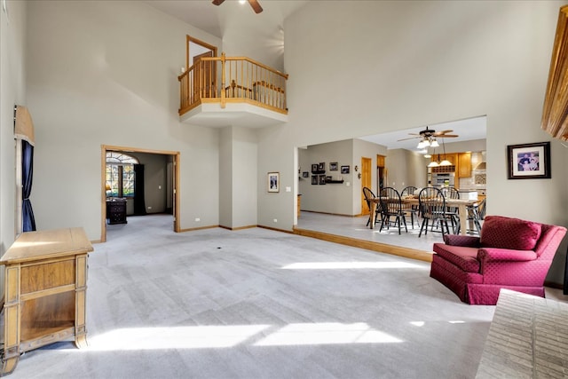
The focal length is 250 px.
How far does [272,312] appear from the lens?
244 cm

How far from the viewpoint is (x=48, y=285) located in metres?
1.86

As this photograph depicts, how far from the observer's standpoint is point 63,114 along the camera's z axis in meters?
5.10

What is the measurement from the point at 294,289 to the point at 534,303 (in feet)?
7.34

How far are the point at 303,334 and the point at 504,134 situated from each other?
3.72 meters

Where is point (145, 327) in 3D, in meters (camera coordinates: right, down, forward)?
(-1.19, 1.19, 2.19)

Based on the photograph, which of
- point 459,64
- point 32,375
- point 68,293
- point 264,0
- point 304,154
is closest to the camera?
point 32,375

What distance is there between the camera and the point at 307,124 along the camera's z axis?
6133 mm

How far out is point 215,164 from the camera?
7363 mm

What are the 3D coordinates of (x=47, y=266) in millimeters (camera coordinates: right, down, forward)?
(-1731, 565, 1860)

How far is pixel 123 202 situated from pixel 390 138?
8668mm

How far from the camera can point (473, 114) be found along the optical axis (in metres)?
3.75

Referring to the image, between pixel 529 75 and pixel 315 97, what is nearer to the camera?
pixel 529 75

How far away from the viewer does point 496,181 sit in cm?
355

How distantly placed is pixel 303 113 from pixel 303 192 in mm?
4938

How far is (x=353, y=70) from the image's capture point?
17.1 ft

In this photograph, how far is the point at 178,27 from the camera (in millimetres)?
6605

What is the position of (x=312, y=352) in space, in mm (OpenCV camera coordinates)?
(211, 1192, 1855)

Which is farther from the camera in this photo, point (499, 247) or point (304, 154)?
point (304, 154)

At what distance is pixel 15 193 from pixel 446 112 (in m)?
6.36

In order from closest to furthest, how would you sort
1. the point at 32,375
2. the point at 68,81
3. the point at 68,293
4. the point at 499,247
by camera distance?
the point at 32,375 → the point at 68,293 → the point at 499,247 → the point at 68,81

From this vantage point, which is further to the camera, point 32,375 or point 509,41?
point 509,41

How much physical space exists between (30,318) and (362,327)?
8.92 ft
